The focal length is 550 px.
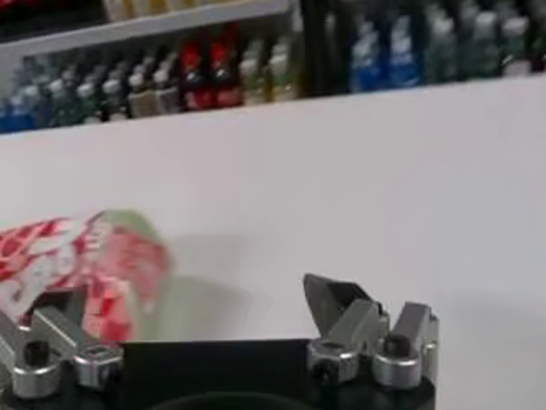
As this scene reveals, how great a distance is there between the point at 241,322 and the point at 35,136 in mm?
380

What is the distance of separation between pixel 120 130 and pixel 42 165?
87 millimetres

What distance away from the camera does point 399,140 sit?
44.7 cm

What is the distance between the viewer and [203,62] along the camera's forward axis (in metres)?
1.317

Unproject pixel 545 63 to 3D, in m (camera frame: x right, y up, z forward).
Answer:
(0.545, 0.289, 1.200)

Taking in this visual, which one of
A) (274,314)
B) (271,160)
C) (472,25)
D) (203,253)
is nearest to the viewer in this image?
(274,314)

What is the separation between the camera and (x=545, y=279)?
31.3 cm

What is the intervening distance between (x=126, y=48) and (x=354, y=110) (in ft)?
3.893

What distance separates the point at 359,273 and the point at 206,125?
25.1 centimetres

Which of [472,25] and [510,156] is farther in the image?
[472,25]

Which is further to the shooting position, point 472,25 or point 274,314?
point 472,25

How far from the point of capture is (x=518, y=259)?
0.328 metres

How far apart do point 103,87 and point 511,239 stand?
1.251 m

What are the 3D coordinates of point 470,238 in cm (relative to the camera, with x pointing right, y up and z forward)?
(11.3, -1.9, 34.7)

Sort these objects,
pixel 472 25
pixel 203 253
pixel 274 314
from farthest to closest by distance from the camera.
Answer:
pixel 472 25 → pixel 203 253 → pixel 274 314

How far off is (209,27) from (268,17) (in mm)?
153

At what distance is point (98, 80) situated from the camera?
1403 millimetres

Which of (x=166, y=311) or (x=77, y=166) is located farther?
(x=77, y=166)

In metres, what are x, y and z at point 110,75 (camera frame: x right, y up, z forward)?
(-0.430, 0.341, 1.390)

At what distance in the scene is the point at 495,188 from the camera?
382mm

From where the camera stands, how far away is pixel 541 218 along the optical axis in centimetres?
35.3

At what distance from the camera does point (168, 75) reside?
1.326 meters

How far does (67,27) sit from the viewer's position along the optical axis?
126.0 centimetres
